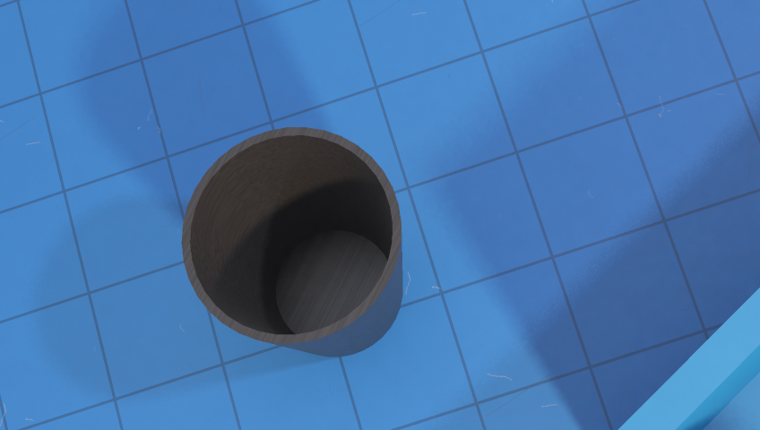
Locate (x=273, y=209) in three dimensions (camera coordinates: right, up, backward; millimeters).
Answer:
(-40, 2, -573)

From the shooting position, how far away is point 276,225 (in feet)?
1.914

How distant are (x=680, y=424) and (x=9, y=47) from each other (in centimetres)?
34.6

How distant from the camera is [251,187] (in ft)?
1.807

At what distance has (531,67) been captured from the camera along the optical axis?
0.616 meters

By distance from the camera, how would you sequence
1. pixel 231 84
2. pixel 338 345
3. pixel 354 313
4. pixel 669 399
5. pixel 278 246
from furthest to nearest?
1. pixel 231 84
2. pixel 278 246
3. pixel 338 345
4. pixel 354 313
5. pixel 669 399

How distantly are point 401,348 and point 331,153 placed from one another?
9.8 centimetres

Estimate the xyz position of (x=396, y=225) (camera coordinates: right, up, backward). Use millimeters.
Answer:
(6, -3, -512)

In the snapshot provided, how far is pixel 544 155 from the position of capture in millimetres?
606

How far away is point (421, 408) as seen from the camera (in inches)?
23.08

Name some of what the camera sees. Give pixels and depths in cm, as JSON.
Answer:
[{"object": "cup", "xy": [297, 242], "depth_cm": 60.4}]

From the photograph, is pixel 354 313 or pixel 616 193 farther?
pixel 616 193

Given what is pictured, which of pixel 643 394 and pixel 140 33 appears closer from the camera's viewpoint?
pixel 643 394

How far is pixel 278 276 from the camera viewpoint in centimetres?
60.4

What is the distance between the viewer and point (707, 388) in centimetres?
45.4

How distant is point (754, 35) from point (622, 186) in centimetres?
8.1

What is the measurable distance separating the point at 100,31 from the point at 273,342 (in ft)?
0.667

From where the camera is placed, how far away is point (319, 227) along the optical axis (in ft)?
1.973
